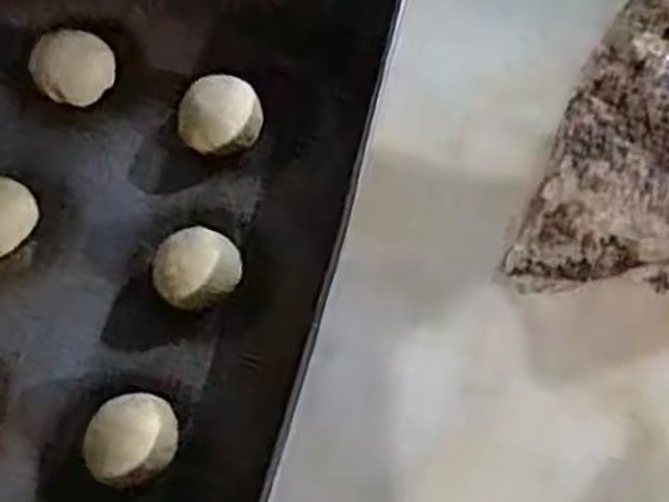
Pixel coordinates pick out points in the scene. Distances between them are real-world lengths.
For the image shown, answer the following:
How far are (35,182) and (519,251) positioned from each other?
30.6 centimetres

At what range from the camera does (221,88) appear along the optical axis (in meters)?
0.59

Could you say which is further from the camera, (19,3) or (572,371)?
(19,3)

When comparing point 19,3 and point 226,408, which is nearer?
point 226,408

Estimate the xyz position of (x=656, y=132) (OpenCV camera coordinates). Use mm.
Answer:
(213, -79, 602)

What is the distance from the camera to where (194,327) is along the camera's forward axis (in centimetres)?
54.6

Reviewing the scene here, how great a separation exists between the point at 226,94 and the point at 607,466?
1.053 feet

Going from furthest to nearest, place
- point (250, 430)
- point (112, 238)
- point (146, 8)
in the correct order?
point (146, 8)
point (112, 238)
point (250, 430)

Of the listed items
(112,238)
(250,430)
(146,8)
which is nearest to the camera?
(250,430)

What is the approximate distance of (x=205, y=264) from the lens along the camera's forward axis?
1.736ft

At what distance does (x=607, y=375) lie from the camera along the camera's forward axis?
53.6 centimetres

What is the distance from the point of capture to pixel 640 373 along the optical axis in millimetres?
537

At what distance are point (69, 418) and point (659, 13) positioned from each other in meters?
0.47

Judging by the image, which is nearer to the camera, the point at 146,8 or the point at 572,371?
the point at 572,371

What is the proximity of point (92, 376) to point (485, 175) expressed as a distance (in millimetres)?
271

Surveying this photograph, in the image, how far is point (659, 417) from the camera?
0.53 m

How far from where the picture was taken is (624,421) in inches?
20.59

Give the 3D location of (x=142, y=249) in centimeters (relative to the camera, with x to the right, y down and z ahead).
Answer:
(-11.8, -0.1, 56.9)

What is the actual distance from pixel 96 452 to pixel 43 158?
205 millimetres

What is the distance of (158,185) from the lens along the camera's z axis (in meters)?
0.59

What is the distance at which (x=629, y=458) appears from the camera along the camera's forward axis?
0.51 meters

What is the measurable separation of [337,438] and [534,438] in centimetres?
11.1

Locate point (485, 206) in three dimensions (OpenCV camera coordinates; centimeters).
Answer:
(9.5, -2.8, 57.7)
